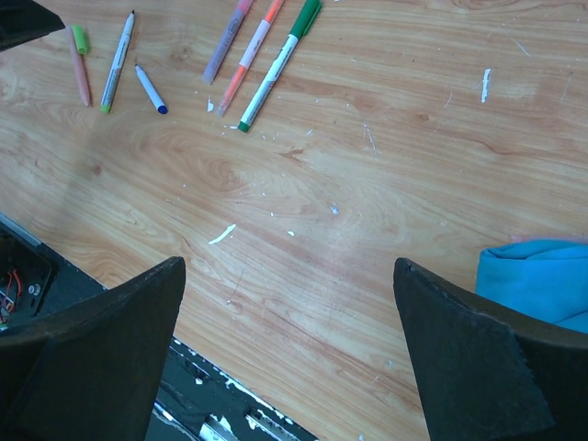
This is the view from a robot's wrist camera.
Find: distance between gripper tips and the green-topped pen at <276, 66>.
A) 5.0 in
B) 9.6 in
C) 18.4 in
B
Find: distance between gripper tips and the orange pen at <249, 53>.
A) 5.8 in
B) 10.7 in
B
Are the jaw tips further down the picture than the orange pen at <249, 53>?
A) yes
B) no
A
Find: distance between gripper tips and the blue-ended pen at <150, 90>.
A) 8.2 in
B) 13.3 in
B
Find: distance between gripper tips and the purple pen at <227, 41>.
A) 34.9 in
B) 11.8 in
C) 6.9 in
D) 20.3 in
B
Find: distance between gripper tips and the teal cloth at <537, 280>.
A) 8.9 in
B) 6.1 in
B
